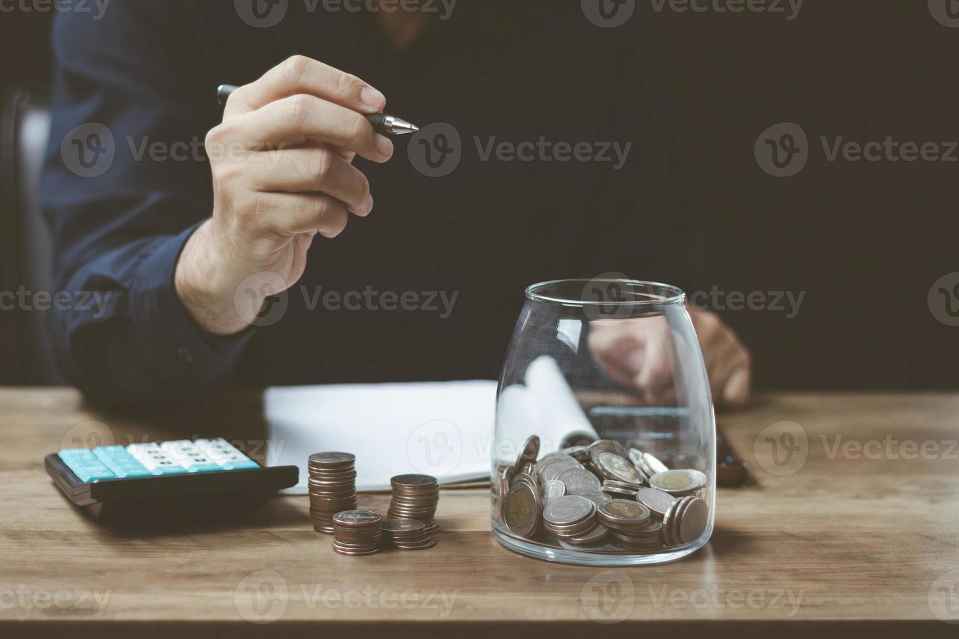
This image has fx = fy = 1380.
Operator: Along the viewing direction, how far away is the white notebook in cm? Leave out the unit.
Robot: 90.4
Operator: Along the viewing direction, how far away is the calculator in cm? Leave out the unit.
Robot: 72.6
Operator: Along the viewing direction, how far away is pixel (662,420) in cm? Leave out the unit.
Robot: 74.4
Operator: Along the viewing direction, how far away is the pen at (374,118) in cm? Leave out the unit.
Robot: 76.9
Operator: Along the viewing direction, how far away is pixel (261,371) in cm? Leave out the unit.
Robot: 131.3
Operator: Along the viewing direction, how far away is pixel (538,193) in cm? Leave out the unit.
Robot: 131.8
